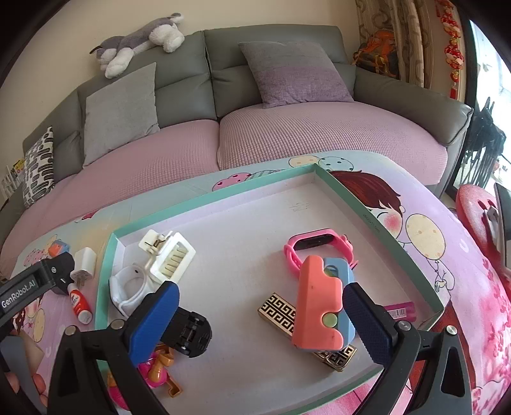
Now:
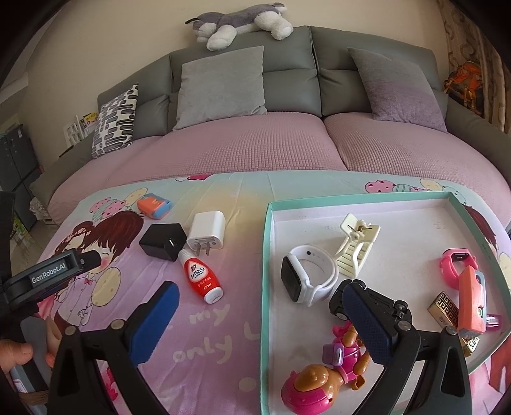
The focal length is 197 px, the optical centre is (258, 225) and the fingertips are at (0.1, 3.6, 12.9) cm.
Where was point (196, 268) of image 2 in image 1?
[74, 298]
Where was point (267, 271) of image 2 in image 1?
[104, 293]
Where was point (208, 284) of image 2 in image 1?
[78, 309]
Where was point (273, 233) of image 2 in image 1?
[120, 258]
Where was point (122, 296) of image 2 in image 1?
[47, 330]
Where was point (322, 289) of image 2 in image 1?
[128, 303]
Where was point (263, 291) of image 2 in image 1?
[97, 311]
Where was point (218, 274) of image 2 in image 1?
[89, 300]
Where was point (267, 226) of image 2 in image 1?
[107, 254]
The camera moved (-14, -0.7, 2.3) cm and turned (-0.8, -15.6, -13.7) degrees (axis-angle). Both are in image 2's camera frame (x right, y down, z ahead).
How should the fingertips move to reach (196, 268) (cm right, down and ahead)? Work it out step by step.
Match in image 1: (74, 298)
Lens distortion: too large to triangulate
Estimated depth ≈ 19.3 cm
Right of the camera ≈ -6.5 cm
Down from the camera ≈ 4.5 cm
From the fingertips = (right, down, depth) - fingertips = (-6.5, 4.5, 19.3) - (0.1, 3.6, 12.9) = (-6.6, 0.9, 6.4) cm
Between the fingers? no
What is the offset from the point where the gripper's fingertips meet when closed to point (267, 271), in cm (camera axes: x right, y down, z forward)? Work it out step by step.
Match in image 1: (104, 293)
Lens distortion: too large to triangulate
Estimated depth ≈ 17.3 cm
Right of the camera ≈ 0.8 cm
Down from the camera ≈ 4.2 cm
From the fingertips = (right, down, depth) - fingertips = (0.8, 4.2, 17.3) - (0.1, 3.6, 12.9) = (0.7, 0.6, 4.4) cm
Between the fingers? no
